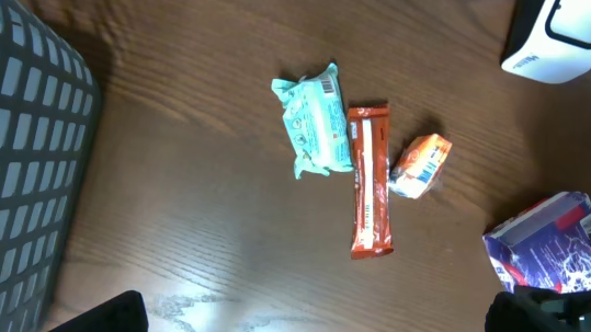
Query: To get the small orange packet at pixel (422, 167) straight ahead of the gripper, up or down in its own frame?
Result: Down
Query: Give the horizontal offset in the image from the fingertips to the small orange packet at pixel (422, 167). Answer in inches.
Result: 4.6 in right
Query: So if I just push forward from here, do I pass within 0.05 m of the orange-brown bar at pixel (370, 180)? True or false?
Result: False
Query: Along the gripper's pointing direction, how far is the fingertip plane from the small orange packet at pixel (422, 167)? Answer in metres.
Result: Roughly 0.288 m
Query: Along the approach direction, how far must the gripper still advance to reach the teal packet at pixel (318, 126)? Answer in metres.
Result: Roughly 0.306 m
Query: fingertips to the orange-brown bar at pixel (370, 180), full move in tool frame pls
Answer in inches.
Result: 2.5 in right / 4.1 in down / 12.0 in forward
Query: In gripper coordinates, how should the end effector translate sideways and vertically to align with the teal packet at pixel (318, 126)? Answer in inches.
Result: 0.2 in right / 1.6 in down
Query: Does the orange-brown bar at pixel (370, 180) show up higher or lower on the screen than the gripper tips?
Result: Higher
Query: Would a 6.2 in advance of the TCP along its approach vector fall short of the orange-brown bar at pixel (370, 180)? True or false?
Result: True
